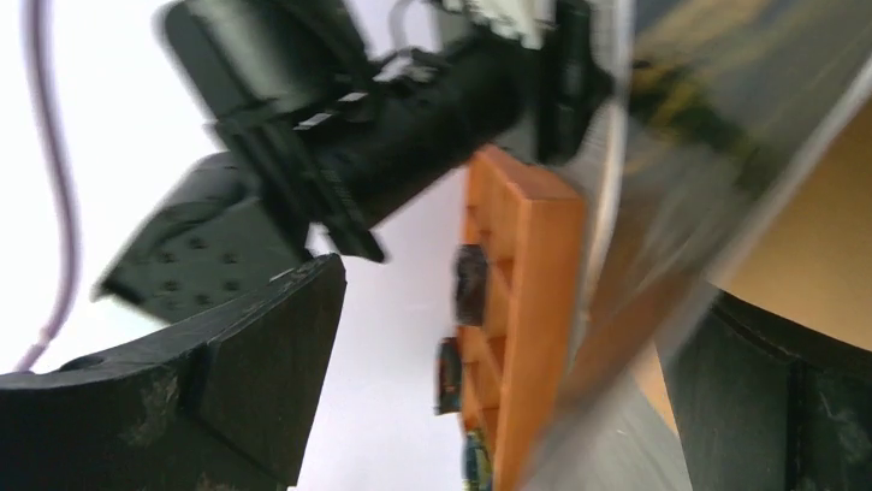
1. Along the direction of approach, how far does the glossy sheet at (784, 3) lie ahead of the tips (cm)? No need to be exact.
roughly 11 centimeters
2. Which way to the glossy sheet from the tool tip, left or right?
right
